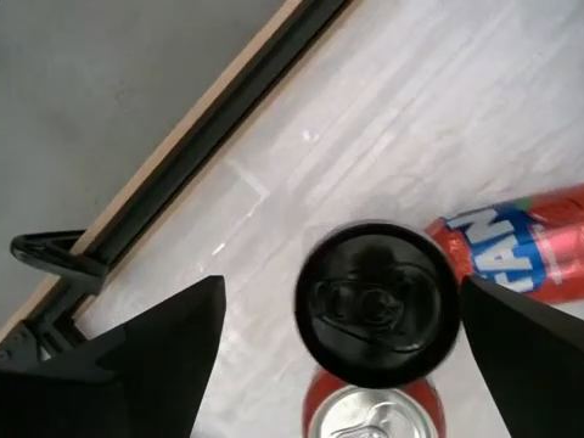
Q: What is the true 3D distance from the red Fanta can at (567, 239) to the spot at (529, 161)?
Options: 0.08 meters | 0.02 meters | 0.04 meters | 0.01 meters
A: 0.08 meters
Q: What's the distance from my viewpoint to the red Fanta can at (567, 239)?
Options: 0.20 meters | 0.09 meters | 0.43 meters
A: 0.20 meters
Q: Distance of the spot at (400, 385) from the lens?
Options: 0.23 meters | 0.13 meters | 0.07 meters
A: 0.13 meters
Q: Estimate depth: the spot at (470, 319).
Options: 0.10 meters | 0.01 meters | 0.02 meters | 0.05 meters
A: 0.10 meters
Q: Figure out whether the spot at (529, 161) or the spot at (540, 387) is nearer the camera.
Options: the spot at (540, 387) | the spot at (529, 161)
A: the spot at (540, 387)
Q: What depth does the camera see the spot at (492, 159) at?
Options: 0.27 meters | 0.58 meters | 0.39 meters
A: 0.27 meters
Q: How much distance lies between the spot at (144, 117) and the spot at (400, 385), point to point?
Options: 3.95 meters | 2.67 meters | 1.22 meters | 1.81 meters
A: 1.22 meters
